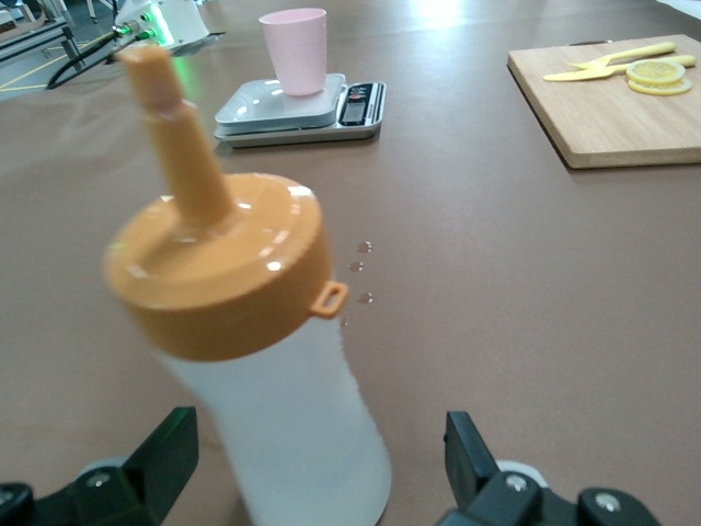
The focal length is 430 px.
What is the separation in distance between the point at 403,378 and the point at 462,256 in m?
0.117

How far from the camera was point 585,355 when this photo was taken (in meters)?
0.245

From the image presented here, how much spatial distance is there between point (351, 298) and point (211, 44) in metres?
0.901

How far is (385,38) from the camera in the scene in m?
0.822

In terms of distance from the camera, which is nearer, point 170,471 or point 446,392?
point 170,471

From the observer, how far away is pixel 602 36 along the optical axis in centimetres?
68.3

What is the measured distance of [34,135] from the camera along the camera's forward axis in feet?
2.098

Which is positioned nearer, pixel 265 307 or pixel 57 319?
pixel 265 307

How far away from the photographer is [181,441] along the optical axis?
136mm

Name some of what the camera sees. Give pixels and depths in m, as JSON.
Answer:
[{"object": "orange cap", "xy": [220, 269], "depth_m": 0.088}, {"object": "squeeze bottle", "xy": [264, 363], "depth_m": 0.100}]

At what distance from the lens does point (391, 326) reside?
278 millimetres

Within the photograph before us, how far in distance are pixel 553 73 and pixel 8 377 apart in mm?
640

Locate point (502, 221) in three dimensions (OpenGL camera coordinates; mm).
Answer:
(122, 35, -347)

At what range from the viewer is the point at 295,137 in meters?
0.500

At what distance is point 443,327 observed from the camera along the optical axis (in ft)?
0.896

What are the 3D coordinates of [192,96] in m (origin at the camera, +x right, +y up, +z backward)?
(-0.264, 0.275, -0.690)

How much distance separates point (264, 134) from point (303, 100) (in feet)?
0.222

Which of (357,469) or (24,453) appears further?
(24,453)
